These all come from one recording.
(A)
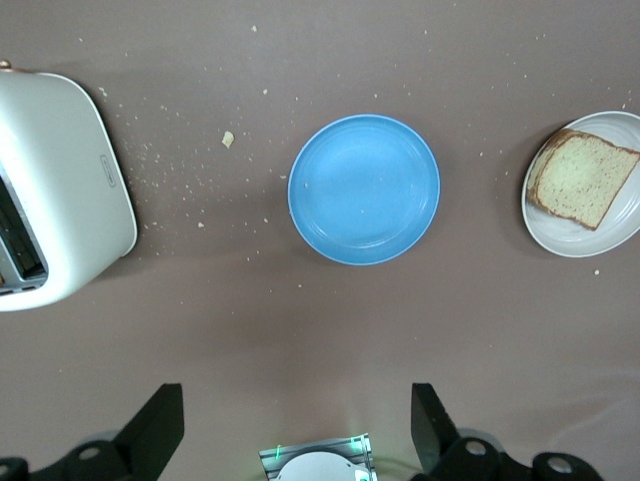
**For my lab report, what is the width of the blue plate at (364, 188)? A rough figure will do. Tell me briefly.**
The blue plate at (364, 188) has a width of 8in.

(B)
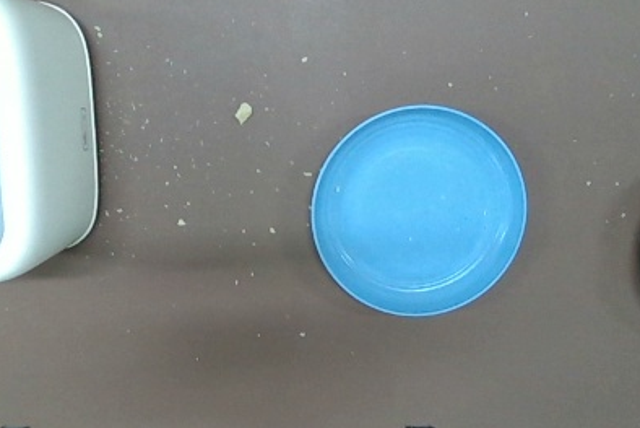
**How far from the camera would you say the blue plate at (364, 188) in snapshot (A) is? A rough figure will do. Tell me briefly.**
The distance between the lens and the blue plate at (364, 188) in snapshot (A) is 20in.

